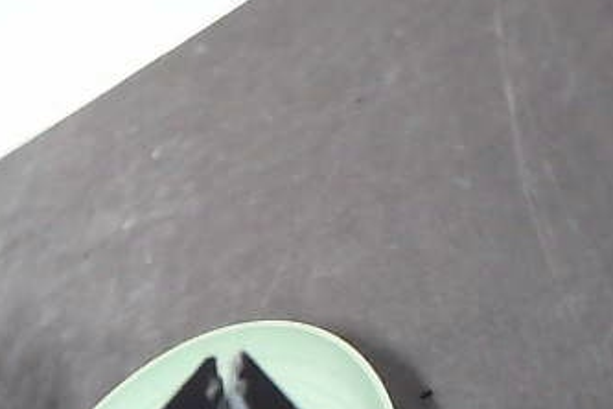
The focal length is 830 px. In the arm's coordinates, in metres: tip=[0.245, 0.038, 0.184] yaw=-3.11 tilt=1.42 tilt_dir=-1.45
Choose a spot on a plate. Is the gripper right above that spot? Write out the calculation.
Plate: pixel (334, 395)
Where the gripper would land: below the image
Offset right in the image ≈ -0.038 m
Offset up in the image ≈ 0.154 m
Image right, in the arm's axes = (cos(yaw), sin(yaw)) = (cos(-3.11), sin(-3.11)) = (-1.000, -0.032)
Image up, in the arm's axes = (-sin(yaw), cos(yaw)) = (0.032, -1.000)
Move = offset right × image right + offset up × image up = -0.038 × (-1.000, -0.032) + 0.154 × (0.032, -1.000) = (0.043, -0.153) m
Goal = tip + move = (0.245, 0.038) + (0.043, -0.153) = (0.288, -0.115) m
Distance to move = √(0.043² + (-0.153)²) = 0.159 m
Lined up (within 0.02 m)? 0.159 ≥ 0.02, so no
